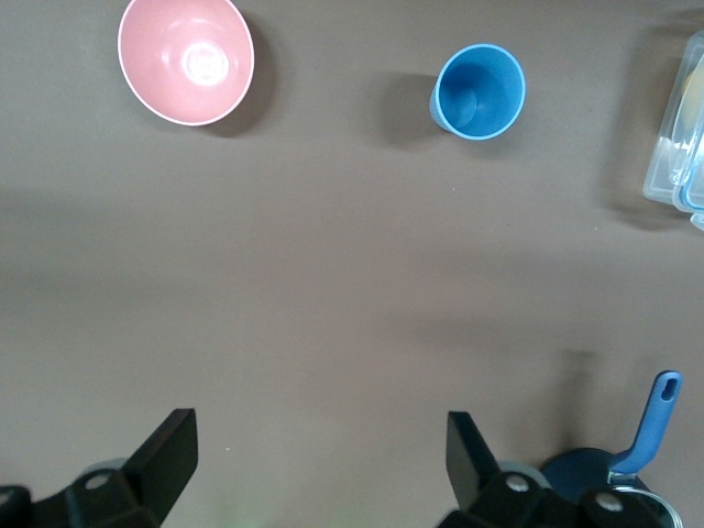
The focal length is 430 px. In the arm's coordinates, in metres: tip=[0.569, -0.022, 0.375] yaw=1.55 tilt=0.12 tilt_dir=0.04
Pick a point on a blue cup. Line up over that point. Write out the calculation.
Blue cup: at (477, 98)
Going straight down, the gripper lands at: (340, 242)
Gap right in the picture ≈ 0.161 m
Gap up in the picture ≈ 0.168 m
Picture right, in the arm's axes = (cos(yaw), sin(yaw)) = (cos(1.55), sin(1.55)) = (0.021, 1.000)
Picture up, in the arm's axes = (-sin(yaw), cos(yaw)) = (-1.000, 0.021)
Move = gap right × picture right + gap up × picture up = 0.161 × (0.021, 1.000) + 0.168 × (-1.000, 0.021) = (-0.165, 0.165) m
Target = tip + move = (0.569, -0.022) + (-0.165, 0.165) = (0.404, 0.143) m
Length of the move = √((-0.165)² + 0.165²) = 0.233 m
Lined up before moving (within 0.02 m)? 0.233 ≥ 0.02, so no
